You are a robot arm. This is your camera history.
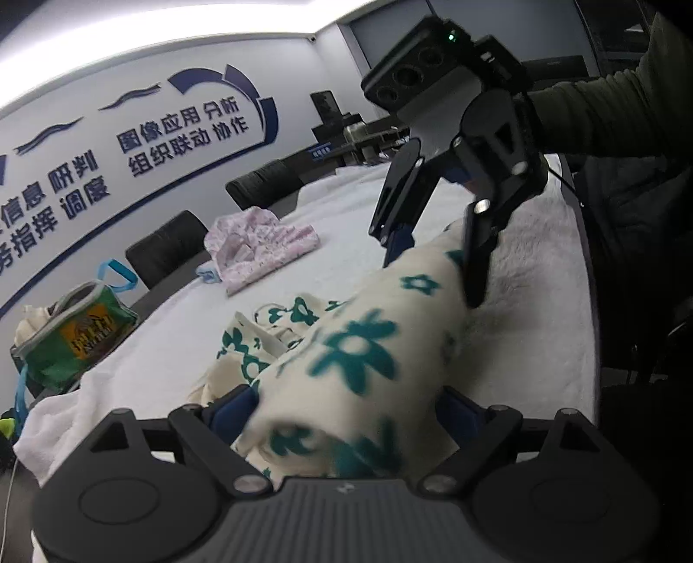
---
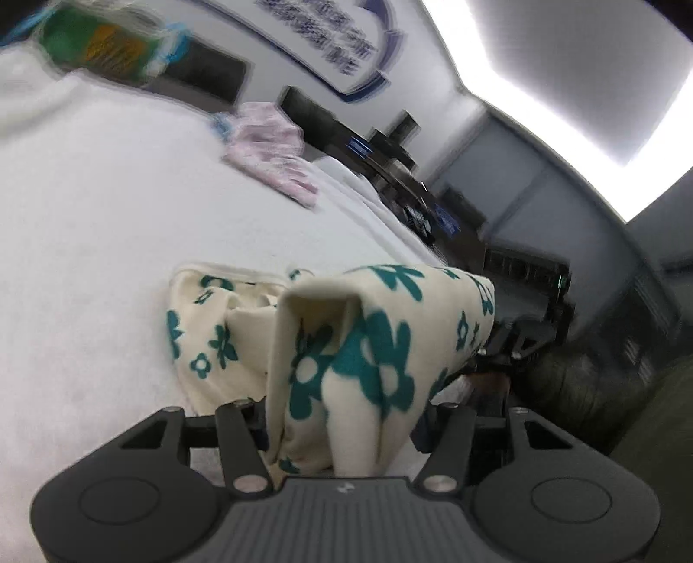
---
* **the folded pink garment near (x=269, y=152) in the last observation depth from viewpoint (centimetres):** 48
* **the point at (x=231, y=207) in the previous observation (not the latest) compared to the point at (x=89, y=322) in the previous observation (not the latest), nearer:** point at (x=89, y=322) in the previous observation (not the latest)
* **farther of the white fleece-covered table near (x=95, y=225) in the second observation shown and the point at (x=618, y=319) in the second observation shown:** point at (x=618, y=319) in the second observation shown
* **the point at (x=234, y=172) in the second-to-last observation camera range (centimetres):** 286
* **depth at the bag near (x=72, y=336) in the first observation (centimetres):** 49
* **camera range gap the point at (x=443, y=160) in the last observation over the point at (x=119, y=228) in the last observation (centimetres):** 405
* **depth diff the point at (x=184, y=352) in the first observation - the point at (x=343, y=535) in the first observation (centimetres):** 33
